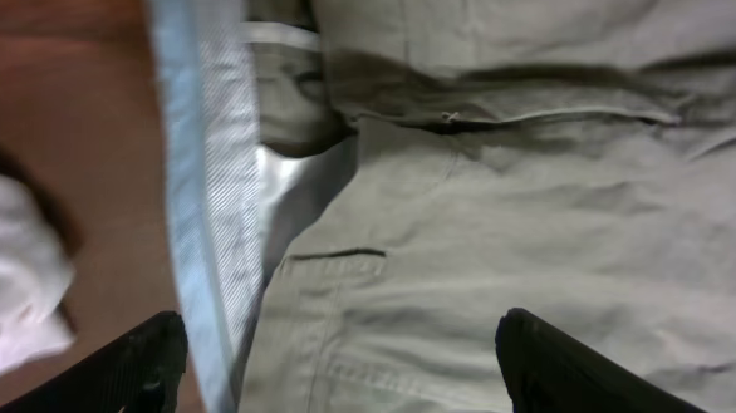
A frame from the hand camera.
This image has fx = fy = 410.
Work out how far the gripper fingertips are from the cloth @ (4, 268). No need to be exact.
About 14 centimeters straight-line.

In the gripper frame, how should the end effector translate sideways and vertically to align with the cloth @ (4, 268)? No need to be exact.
Shift 12 centimeters left and 2 centimeters down.

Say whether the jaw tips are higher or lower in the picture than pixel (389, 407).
In the picture, the jaw tips appear higher than pixel (389, 407).

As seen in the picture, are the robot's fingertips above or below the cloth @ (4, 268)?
In the picture, the robot's fingertips are below the cloth @ (4, 268).

